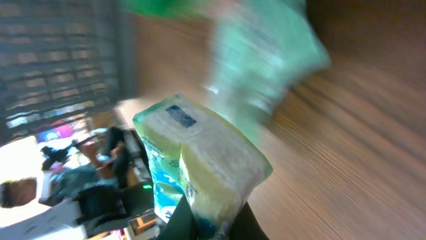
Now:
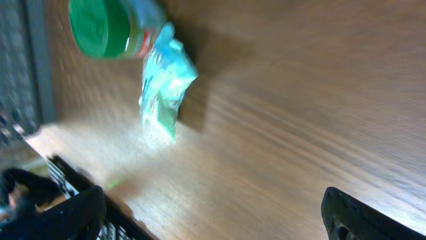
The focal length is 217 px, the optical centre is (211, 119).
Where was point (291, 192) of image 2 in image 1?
out of view
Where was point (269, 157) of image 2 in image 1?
out of view
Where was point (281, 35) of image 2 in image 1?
out of view
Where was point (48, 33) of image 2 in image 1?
out of view
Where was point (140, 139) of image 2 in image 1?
hidden
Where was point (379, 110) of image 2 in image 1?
out of view
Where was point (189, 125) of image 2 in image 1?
[278, 134]
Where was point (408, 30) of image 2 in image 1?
out of view
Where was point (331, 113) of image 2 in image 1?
out of view
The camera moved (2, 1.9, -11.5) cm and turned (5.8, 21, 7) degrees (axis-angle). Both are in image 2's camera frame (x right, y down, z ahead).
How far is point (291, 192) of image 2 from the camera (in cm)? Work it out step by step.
Match in image 1: out of view, so can't triangulate
Estimated depth ≈ 23.5 cm
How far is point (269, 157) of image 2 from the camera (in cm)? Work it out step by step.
Match in image 1: out of view, so can't triangulate
Estimated depth ≈ 23.8 cm
